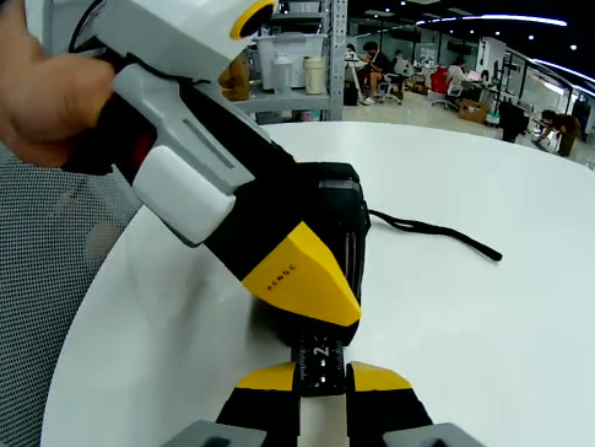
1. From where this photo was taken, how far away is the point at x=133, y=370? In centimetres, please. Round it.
12 centimetres
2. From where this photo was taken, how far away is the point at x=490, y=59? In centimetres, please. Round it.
348 centimetres
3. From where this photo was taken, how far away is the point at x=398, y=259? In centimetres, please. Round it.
19 centimetres
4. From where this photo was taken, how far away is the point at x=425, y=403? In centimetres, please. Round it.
10 centimetres
